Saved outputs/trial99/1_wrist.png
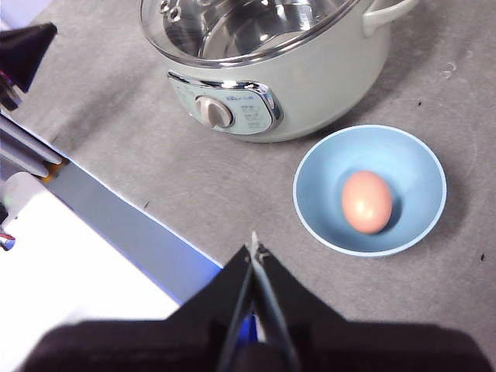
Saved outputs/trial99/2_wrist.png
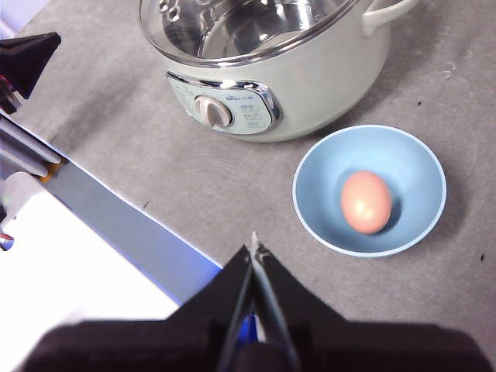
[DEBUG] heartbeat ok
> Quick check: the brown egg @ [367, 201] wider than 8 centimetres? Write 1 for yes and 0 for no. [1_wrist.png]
0
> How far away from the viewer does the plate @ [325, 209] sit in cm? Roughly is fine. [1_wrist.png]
Around 33 centimetres.
